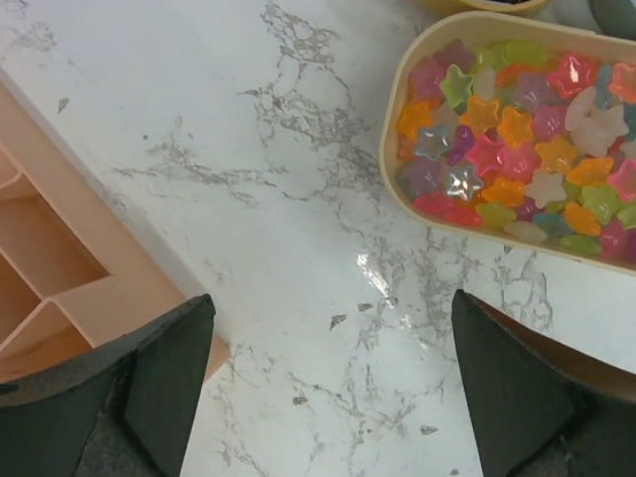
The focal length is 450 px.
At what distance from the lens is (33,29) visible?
300 mm

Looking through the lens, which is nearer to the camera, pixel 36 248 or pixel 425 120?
pixel 425 120

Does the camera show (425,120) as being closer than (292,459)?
Yes

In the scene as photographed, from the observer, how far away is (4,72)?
0.31 metres

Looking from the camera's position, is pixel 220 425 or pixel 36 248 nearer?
pixel 36 248

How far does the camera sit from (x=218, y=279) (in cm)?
29.8

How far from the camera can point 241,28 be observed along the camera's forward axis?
27.1cm

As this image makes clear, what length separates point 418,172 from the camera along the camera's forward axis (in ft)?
0.80

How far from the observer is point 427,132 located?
241mm

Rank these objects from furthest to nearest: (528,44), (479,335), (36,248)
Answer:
(36,248), (528,44), (479,335)

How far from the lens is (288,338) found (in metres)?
0.29

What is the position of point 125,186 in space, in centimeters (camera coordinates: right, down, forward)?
(-12.7, -3.4, 30.2)

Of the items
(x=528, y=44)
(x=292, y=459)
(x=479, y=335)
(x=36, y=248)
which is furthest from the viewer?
(x=292, y=459)

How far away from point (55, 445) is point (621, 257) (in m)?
0.26

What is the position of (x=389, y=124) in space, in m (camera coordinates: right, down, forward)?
(0.036, -0.056, 0.223)

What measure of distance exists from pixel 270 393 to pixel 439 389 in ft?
0.37

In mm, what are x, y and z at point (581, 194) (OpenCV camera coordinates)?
(137, -23, 228)

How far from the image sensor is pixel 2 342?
252 millimetres

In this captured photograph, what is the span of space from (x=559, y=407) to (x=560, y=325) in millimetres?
210

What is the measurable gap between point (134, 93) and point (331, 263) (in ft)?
0.54

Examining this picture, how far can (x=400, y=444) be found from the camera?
289mm

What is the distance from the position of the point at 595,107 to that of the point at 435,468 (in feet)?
0.77

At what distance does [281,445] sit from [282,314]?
9.4 cm
